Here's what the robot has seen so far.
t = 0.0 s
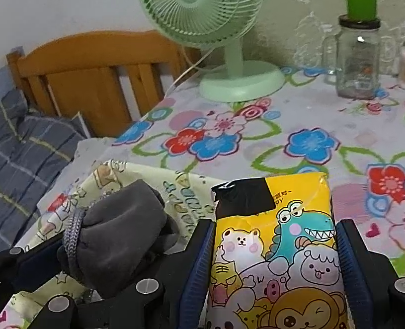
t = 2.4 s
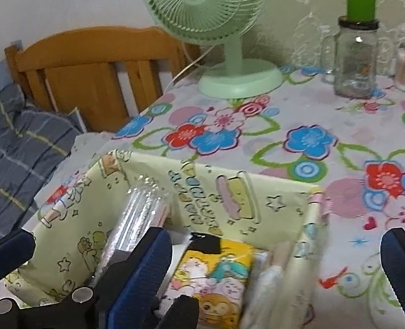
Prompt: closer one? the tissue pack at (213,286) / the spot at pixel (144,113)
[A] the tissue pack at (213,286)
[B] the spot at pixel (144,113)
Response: [A] the tissue pack at (213,286)

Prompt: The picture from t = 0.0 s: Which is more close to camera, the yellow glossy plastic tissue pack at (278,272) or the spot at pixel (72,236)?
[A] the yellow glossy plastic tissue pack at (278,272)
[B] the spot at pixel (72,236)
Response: [A] the yellow glossy plastic tissue pack at (278,272)

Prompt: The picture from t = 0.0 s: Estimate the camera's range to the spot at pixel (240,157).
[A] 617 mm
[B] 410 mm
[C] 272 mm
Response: [B] 410 mm

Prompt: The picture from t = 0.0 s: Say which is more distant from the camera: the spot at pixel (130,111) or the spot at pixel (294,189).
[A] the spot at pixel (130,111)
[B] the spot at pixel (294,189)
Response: [A] the spot at pixel (130,111)

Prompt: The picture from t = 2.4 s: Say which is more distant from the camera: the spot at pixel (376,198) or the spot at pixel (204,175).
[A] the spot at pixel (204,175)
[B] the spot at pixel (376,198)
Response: [B] the spot at pixel (376,198)

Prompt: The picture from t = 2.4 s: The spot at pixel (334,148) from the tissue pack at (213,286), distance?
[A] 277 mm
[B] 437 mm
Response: [A] 277 mm

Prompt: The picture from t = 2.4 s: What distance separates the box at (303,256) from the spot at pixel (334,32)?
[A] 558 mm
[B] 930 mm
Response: [A] 558 mm

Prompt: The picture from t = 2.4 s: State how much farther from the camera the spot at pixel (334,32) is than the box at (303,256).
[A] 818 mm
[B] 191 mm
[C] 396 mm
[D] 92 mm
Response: [C] 396 mm

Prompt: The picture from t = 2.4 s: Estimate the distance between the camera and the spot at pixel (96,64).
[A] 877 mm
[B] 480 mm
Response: [A] 877 mm

